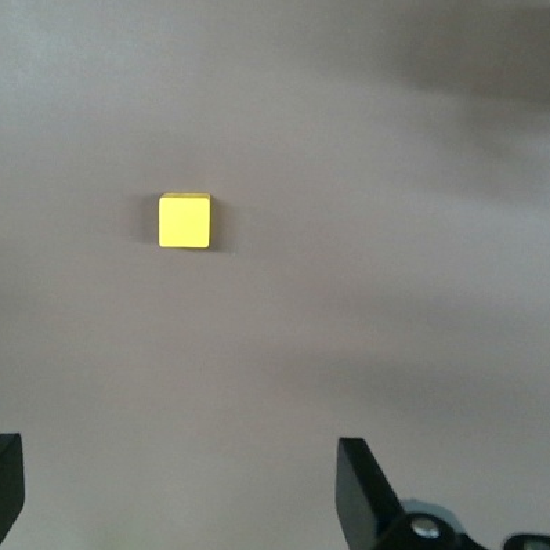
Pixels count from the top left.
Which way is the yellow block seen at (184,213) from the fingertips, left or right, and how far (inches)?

left by 0.8

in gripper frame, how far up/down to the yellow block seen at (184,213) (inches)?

up by 2.3

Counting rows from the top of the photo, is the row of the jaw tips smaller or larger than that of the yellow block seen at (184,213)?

larger

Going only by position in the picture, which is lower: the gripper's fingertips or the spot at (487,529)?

the spot at (487,529)

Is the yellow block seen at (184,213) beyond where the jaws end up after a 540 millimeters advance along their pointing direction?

no

